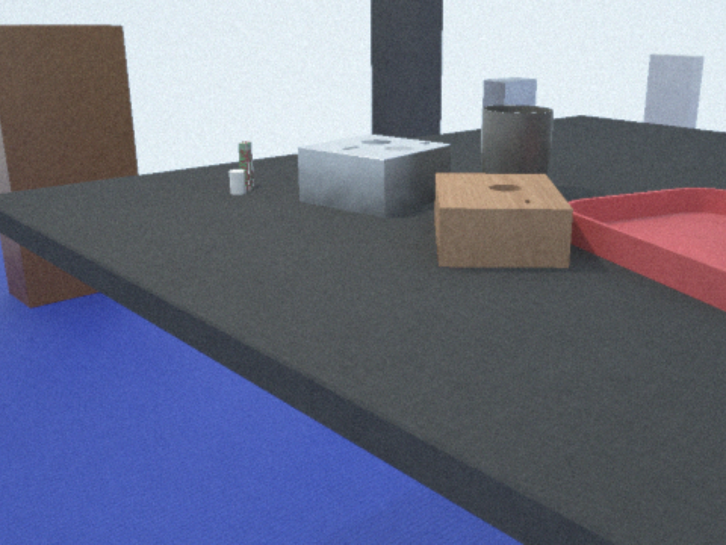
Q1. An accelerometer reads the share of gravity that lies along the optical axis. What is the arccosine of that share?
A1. About 72 degrees

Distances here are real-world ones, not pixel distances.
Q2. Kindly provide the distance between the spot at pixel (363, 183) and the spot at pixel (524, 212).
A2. About 22.9 cm

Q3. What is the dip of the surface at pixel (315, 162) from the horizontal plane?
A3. About 90 degrees

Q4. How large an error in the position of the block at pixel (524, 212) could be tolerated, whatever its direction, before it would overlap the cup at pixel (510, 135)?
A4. About 7.9 cm

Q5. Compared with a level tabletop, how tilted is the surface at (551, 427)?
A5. About 0 degrees

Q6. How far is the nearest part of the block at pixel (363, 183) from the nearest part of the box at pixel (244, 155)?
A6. About 8.5 cm

